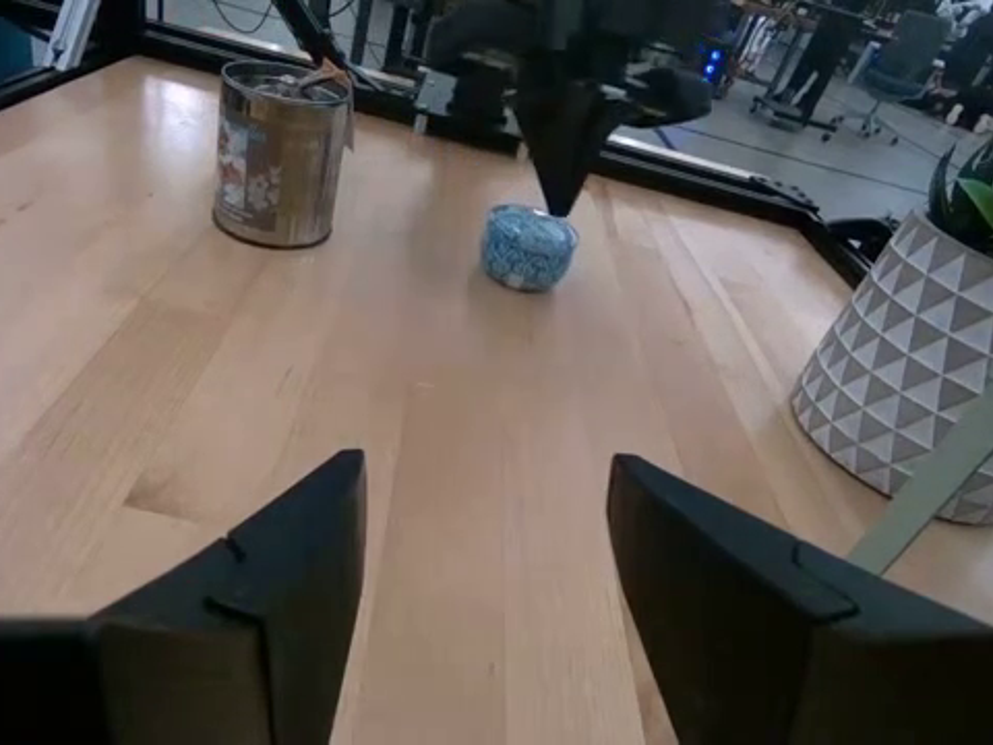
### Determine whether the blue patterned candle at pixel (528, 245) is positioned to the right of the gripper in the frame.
Yes.

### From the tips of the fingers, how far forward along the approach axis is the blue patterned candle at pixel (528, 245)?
Approx. 33.1 cm.

